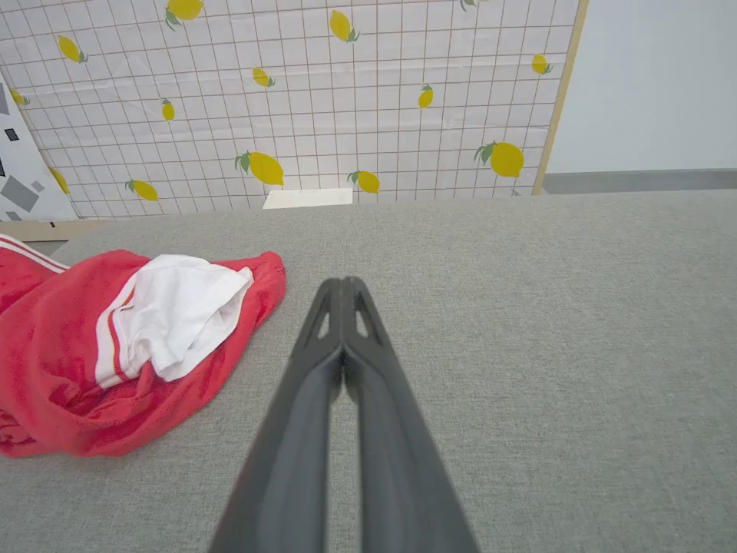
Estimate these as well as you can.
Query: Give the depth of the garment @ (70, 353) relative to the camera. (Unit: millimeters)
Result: About 194 mm.
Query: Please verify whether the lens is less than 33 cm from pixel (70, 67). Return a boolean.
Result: False
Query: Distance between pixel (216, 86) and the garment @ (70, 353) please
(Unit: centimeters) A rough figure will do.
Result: About 77 cm.
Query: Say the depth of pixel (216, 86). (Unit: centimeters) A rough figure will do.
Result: About 78 cm.
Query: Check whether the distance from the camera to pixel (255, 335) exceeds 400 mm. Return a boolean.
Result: False
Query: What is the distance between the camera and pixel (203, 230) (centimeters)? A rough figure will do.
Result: About 41 cm.
